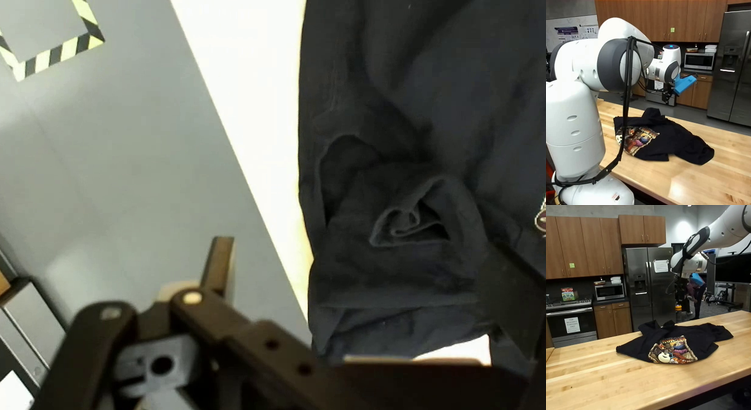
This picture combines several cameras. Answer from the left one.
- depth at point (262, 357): 3.3 inches
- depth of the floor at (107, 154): 68.0 inches
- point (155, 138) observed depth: 63.5 inches
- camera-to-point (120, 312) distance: 4.1 inches
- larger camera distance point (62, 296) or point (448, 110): point (62, 296)
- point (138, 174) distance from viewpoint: 68.0 inches
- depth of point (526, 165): 12.6 inches
